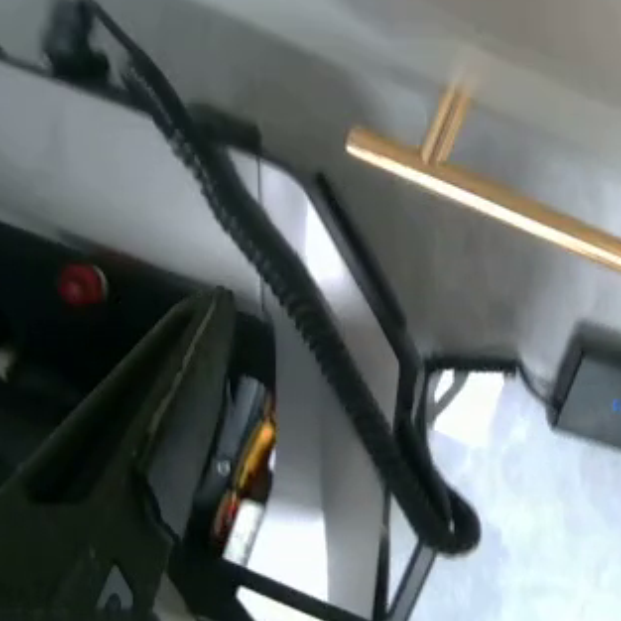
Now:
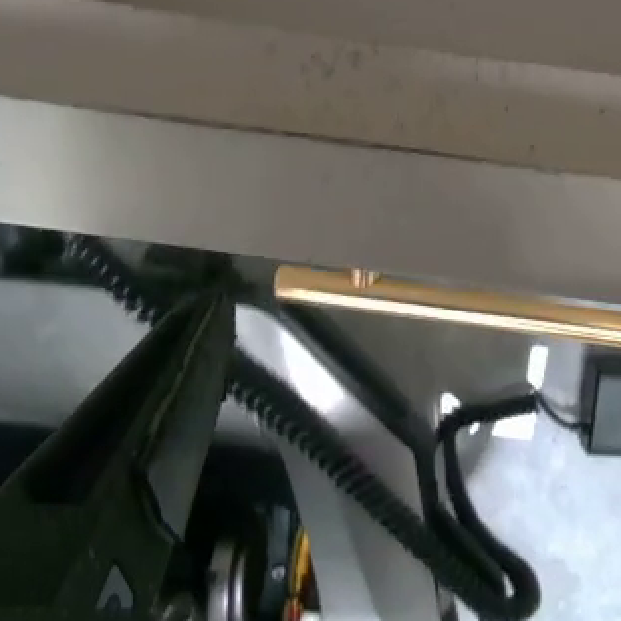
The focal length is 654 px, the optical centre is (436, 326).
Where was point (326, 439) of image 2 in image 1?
[322, 318]
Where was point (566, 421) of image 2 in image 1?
[538, 393]
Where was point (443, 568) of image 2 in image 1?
[400, 480]
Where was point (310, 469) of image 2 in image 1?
[299, 347]
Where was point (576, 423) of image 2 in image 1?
[547, 398]
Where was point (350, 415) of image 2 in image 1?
[351, 306]
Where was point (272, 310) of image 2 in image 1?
[306, 181]
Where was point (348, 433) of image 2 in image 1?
[344, 323]
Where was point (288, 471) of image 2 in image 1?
[277, 344]
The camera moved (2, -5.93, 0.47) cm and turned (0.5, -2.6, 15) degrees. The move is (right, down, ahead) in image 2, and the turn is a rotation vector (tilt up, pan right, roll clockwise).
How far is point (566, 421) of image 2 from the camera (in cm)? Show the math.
Same point in image 1: (538, 393)
Lens distortion: small
Without the rotation = (538, 393) rotated by (-0.5, 2.6, -15) degrees = (583, 366)
Parallax in y = 366 - 421 = -55 px
Pixels from centre = 366 - 326 = 40 px
Depth = (focal length * move down - pixels from centre * move ahead) / parallax = (654 * (-5.93) - 40 * 0.47) / (-55) = (-3878.22 - 18.8) / (-55) = -3897.02 / (-55) = 70.9 cm
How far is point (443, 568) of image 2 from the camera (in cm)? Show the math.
Same point in image 1: (400, 480)
Lens distortion: small
Without the rotation = (400, 480) rotated by (-0.5, 2.6, -15) degrees = (471, 486)
Parallax in y = 486 - 568 = -82 px
Pixels from centre = 486 - 326 = 160 px
Depth = (focal length * move down - pixels from centre * move ahead) / parallax = (654 * (-5.93) - 160 * 0.47) / (-82) = (-3878.22 - 75.2) / (-82) = -3953.42 / (-82) = 48.2 cm
